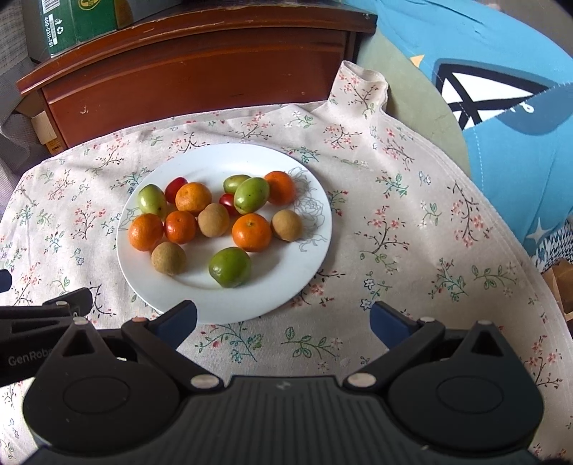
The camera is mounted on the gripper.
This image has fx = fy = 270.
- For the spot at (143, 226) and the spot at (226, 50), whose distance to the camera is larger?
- the spot at (226, 50)
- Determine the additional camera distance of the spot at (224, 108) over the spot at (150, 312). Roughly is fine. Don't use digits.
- fourteen centimetres
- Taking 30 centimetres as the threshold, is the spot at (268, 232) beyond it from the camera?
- no
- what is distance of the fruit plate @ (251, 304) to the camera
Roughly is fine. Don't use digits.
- twenty centimetres
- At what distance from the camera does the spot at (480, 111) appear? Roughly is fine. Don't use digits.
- fourteen centimetres
